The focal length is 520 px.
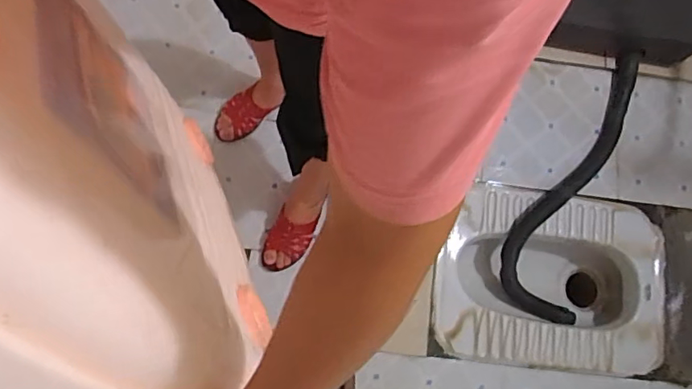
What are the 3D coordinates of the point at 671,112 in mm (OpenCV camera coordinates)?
(760, -191, 1216)

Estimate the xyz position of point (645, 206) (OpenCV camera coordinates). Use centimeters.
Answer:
(62.0, 2.4, 107.8)

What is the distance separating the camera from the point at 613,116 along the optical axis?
116.7 centimetres

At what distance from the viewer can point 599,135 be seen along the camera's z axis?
1.160 m

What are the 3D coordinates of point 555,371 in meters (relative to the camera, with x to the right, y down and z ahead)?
(0.411, 0.348, 1.023)

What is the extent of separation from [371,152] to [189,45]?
114.2 centimetres

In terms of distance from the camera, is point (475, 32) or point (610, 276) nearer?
point (475, 32)

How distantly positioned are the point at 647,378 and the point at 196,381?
3.233 feet

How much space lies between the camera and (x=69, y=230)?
25.1cm

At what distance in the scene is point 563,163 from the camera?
1.147 m

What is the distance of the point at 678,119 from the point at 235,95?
3.349ft

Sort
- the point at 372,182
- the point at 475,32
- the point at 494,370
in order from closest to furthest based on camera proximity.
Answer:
the point at 475,32 → the point at 372,182 → the point at 494,370

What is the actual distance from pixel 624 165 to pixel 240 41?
2.999ft

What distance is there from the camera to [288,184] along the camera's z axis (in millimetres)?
1177

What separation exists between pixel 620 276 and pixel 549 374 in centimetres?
27.0

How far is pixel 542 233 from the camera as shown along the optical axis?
1092mm

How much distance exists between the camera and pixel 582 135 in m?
1.172

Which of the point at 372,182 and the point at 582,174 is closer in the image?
the point at 372,182

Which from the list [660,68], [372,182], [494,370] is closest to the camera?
[372,182]

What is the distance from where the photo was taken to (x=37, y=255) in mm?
241

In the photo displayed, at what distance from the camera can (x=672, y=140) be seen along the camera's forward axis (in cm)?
120.2

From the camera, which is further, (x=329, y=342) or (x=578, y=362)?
(x=578, y=362)

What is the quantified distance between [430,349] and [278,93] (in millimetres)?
602
